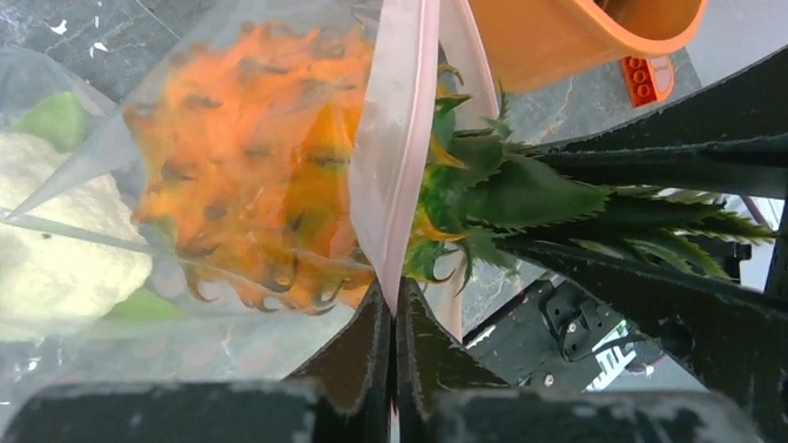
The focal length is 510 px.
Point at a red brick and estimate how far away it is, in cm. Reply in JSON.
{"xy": [647, 76], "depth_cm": 54.3}
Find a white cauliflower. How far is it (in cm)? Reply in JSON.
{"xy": [2, 248], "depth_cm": 30.2}
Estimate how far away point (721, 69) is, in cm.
62.1
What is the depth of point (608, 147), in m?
0.132
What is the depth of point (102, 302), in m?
0.318
